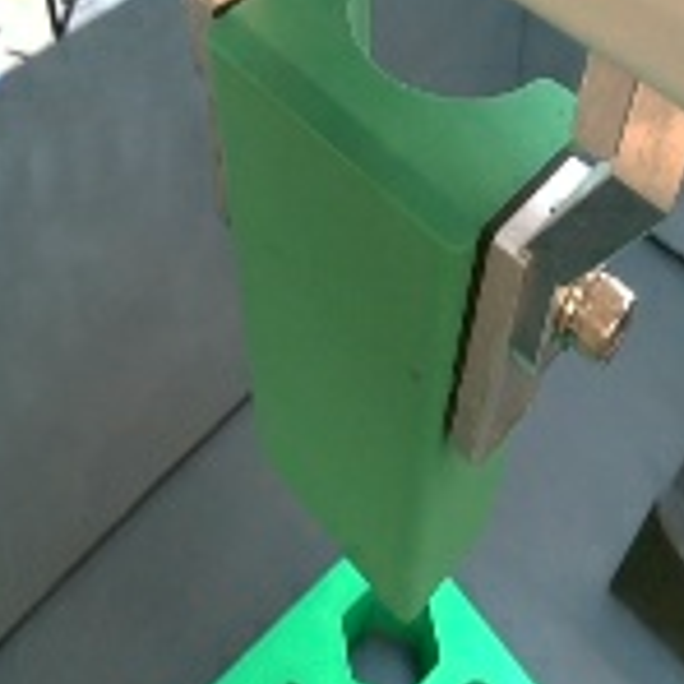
Query: Estimate the real-world distance between point (242,607) and point (187,39). Answer in inches.
Result: 10.9
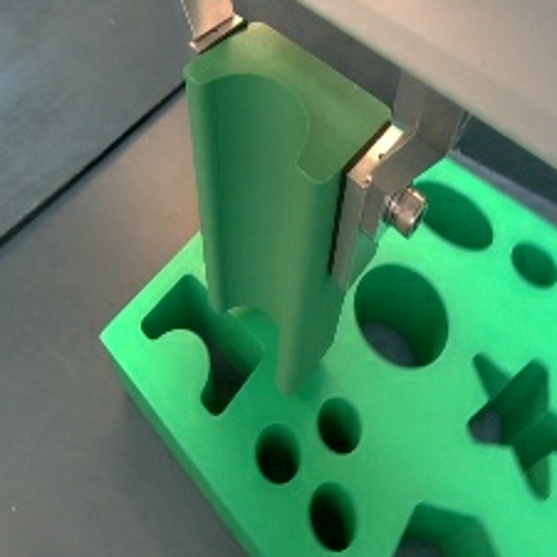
Query: Estimate the real-world distance between point (375,340) and point (231,555). Answer in inches.
Result: 5.2
